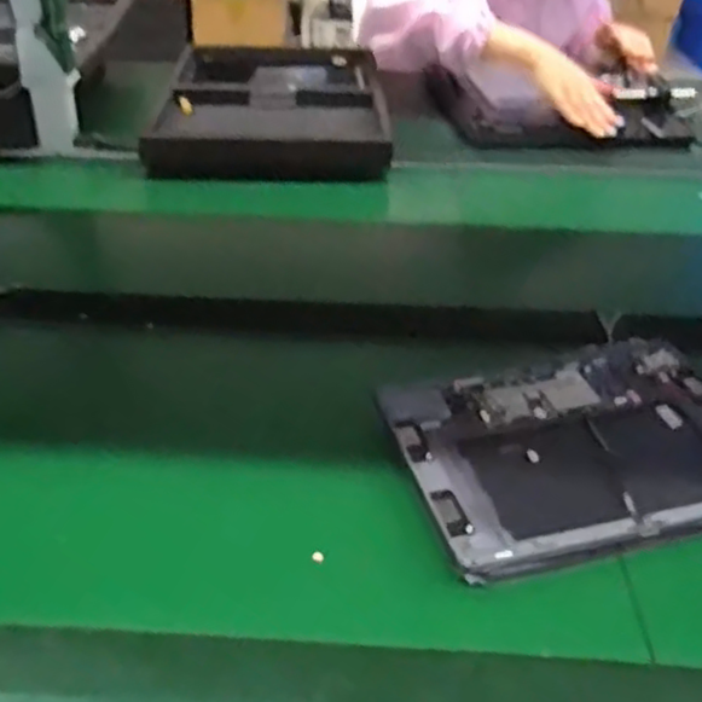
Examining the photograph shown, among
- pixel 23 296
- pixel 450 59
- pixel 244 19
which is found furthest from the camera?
pixel 244 19

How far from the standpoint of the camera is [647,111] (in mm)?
1095

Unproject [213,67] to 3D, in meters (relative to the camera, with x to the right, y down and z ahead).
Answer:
(-0.215, -0.444, 1.235)

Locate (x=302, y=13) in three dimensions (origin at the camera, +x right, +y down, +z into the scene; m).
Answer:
(-0.165, -1.154, 2.720)

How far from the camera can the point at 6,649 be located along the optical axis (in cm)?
45.1

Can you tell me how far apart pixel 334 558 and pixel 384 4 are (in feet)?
2.611

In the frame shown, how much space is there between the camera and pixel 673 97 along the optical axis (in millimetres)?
1089

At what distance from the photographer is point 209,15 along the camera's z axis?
8.650 feet

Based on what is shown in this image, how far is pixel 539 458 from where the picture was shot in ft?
1.897

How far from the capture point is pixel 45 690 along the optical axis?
439 mm

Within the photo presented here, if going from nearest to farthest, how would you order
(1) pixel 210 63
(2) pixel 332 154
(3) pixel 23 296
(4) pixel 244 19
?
1. (3) pixel 23 296
2. (2) pixel 332 154
3. (1) pixel 210 63
4. (4) pixel 244 19

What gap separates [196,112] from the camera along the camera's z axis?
107.7 centimetres

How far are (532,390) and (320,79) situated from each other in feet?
2.193

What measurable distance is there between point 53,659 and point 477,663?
0.236 m

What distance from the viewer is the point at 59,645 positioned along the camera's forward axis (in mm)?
455

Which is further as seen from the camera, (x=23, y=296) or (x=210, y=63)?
(x=210, y=63)

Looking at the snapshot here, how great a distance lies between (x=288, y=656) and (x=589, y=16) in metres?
1.210

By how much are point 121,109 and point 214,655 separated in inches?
42.96

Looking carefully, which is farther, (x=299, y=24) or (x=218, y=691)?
(x=299, y=24)

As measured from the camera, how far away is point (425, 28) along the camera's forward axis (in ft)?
3.402

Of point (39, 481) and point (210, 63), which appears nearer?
point (39, 481)

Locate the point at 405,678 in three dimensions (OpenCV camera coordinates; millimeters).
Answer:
(29, 178, 459)

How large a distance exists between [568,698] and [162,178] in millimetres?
694
